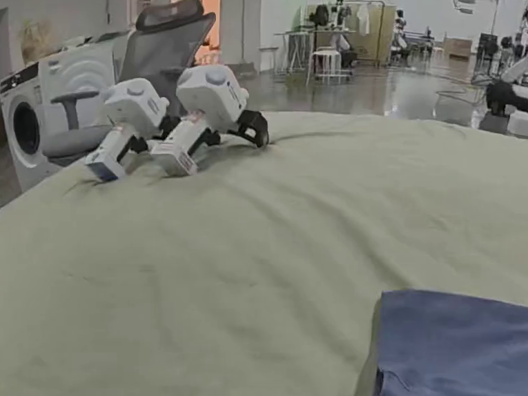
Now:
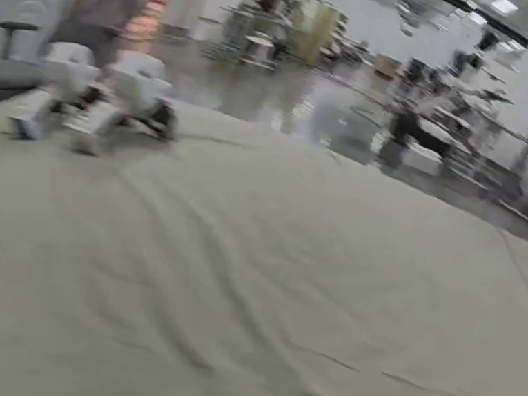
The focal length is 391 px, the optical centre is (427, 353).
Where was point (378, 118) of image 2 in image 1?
[470, 96]
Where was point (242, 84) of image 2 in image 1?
[324, 98]
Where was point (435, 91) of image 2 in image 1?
[516, 56]
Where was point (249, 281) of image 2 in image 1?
[404, 258]
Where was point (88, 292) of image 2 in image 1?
[205, 305]
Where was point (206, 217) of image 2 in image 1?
[333, 203]
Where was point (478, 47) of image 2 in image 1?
out of view
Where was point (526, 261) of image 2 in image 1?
out of view
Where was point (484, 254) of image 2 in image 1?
out of view
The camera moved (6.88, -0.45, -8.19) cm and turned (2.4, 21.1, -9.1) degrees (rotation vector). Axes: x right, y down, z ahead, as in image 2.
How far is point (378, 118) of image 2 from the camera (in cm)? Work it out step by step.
In image 1: (470, 96)
Lens distortion: too large to triangulate
Depth ~ 433.9 cm
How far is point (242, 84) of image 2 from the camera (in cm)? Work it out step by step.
In image 1: (324, 98)
Lens distortion: too large to triangulate
Depth ~ 318.4 cm
